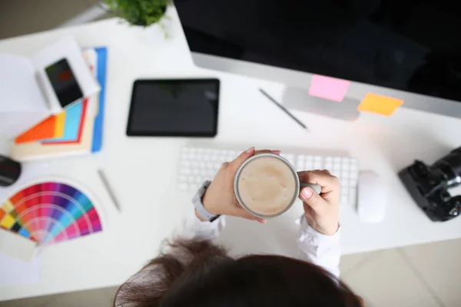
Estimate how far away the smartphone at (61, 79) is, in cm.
86.5
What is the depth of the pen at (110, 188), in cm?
79.4
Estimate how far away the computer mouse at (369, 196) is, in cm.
70.3
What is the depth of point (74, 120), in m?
0.847
